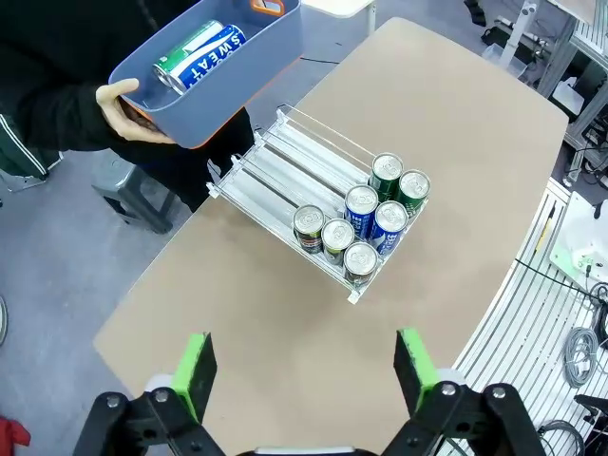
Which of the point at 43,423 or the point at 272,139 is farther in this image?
the point at 43,423

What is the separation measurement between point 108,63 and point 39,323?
5.979 feet

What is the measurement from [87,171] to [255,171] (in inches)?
68.71

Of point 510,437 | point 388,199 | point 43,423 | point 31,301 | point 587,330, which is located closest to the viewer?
point 510,437

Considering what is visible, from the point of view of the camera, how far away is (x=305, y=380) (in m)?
0.575

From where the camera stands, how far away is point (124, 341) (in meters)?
0.620

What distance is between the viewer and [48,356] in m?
1.464

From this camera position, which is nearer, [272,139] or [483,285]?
[483,285]

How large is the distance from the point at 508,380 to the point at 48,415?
2177 mm

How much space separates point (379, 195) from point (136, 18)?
53.8cm

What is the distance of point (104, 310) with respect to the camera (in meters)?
1.552

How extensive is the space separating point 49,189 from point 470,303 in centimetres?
244.2

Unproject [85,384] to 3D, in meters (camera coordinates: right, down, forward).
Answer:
(-1.156, 0.810, 1.410)

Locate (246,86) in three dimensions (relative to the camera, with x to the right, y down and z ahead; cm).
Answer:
(-8.4, -20.5, 45.4)

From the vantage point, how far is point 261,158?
28.44 inches

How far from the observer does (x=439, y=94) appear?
74.9cm

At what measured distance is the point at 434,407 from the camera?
0.294ft

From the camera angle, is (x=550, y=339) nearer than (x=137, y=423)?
No

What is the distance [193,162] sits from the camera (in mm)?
874

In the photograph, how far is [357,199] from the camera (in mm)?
525

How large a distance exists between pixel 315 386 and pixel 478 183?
52.8 centimetres

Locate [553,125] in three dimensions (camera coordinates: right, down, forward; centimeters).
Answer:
(65.6, -27.7, 70.4)

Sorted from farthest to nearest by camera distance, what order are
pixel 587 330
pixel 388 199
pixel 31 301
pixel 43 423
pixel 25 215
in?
pixel 25 215
pixel 31 301
pixel 43 423
pixel 587 330
pixel 388 199
